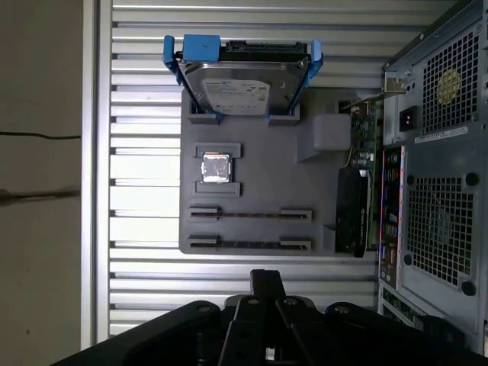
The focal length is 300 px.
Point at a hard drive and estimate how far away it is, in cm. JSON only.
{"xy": [239, 84], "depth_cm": 25.8}
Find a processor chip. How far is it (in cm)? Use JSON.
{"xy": [216, 168], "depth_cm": 35.7}
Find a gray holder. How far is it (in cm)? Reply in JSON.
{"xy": [267, 175], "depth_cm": 36.8}
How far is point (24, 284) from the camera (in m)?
1.194
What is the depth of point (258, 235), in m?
0.368
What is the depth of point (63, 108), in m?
1.197
